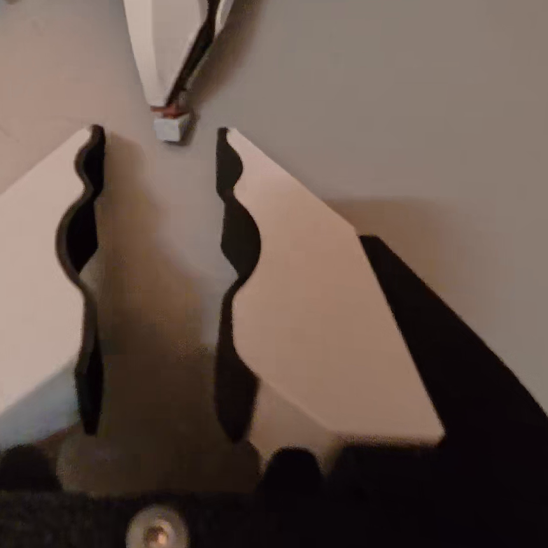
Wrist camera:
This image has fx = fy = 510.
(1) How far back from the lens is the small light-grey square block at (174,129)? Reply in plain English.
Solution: That's 0.139 m.
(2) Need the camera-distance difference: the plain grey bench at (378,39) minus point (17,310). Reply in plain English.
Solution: That's about 0.091 m.
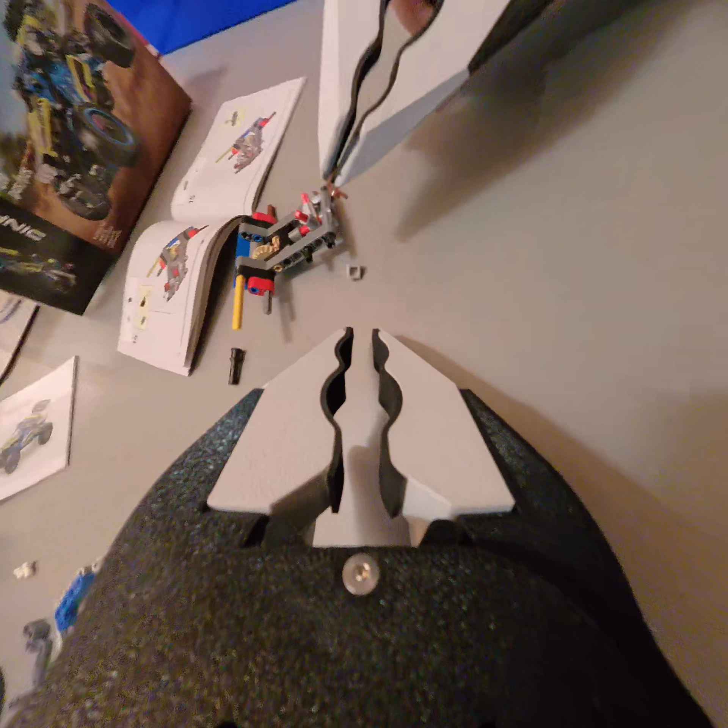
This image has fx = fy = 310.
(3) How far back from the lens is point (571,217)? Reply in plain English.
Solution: That's 0.141 m.
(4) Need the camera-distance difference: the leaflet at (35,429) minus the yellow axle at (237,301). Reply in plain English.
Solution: That's about 0.106 m.
